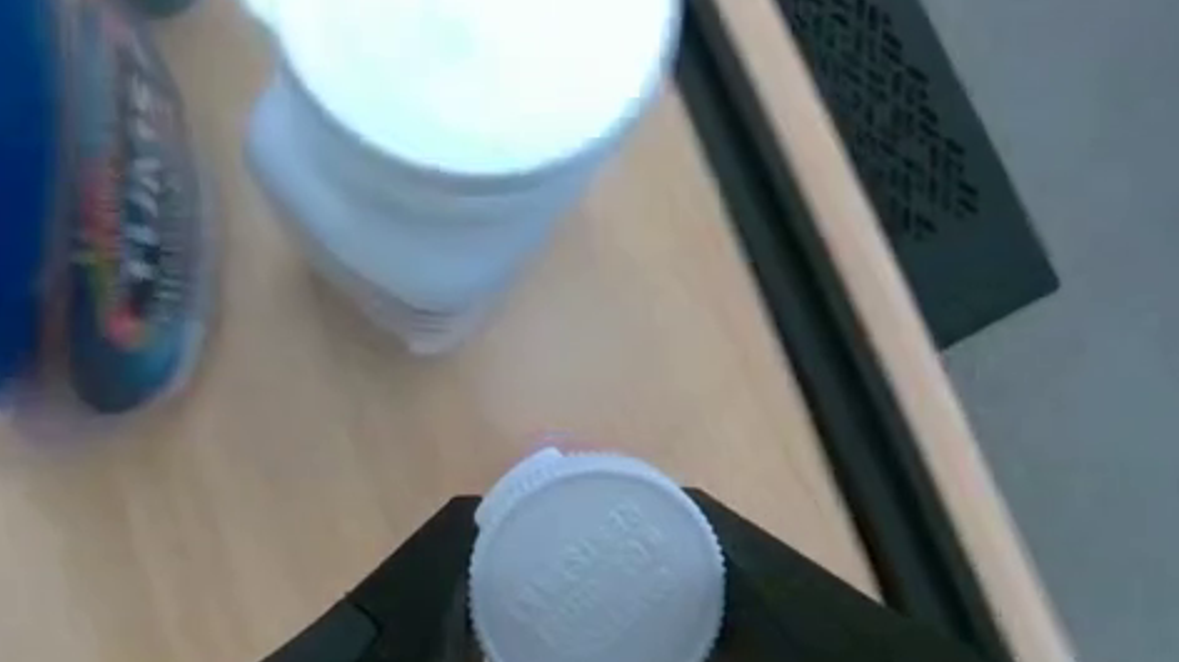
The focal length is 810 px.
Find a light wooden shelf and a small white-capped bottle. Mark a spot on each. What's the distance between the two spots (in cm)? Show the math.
Light wooden shelf: pixel (305, 513), depth ≈ 15.3 cm
Small white-capped bottle: pixel (593, 578), depth ≈ 8.2 cm
Gap in the image plane ≈ 4.5 cm
Depth gap = 15.3 − 8.2 = 7.1 cm
Total distance = √(gap in the image plane² + depth gap²) = √(4.5² + 7.1²) = 8.4 cm
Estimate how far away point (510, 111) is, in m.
0.073
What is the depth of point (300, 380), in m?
0.154
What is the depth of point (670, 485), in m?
0.083
